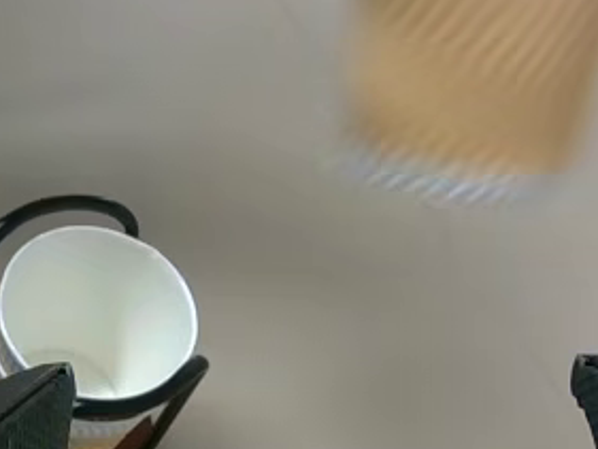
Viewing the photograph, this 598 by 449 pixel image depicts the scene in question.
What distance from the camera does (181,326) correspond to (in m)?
0.29

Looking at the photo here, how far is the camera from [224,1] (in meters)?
0.61

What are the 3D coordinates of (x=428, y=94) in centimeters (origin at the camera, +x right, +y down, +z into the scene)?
(2.6, -2.6, 17.6)

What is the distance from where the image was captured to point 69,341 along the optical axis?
0.989 ft

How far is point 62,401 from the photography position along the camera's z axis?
0.323ft

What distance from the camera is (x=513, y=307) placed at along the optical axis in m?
0.55

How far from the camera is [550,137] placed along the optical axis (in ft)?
0.58

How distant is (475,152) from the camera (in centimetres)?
17.7

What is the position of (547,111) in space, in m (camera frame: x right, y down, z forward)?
(0.050, -0.022, 0.174)

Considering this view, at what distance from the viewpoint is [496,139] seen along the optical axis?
0.18m

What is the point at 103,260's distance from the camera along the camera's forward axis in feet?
0.97
